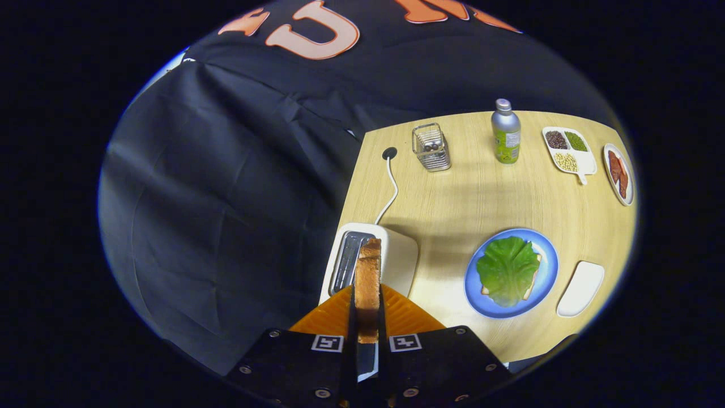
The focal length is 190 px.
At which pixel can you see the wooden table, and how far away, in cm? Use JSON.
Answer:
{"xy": [481, 192], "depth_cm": 38.2}

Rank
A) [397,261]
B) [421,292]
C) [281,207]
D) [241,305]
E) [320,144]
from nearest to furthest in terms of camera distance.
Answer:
[397,261] → [421,292] → [241,305] → [281,207] → [320,144]

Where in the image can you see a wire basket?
(431,147)

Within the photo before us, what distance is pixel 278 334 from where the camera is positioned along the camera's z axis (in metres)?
0.061

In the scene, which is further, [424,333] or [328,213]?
[328,213]

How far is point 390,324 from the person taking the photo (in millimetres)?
83

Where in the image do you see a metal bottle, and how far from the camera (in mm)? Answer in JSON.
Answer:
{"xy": [506, 131], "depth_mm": 249}

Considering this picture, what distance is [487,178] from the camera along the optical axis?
1.247 ft

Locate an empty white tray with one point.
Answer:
(580, 287)

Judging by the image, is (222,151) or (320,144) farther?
(320,144)

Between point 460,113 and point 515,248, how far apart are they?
1.965 feet

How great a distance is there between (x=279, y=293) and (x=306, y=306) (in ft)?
0.522

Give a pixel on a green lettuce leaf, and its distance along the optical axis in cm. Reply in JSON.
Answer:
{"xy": [508, 269], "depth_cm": 26.5}

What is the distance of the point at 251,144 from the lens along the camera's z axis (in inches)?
26.66

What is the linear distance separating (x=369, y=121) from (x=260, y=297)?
109.6 cm

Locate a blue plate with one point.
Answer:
(546, 267)

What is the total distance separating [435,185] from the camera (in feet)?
1.530

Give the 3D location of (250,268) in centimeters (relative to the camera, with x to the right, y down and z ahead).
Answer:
(-46.4, 26.1, 59.8)

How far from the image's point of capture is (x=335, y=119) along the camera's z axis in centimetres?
85.8

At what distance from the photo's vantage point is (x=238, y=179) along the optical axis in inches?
24.83

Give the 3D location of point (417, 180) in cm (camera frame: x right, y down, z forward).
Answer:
(14.2, -10.0, 50.7)

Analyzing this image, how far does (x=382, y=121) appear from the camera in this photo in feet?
2.817

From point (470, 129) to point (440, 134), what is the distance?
147 millimetres
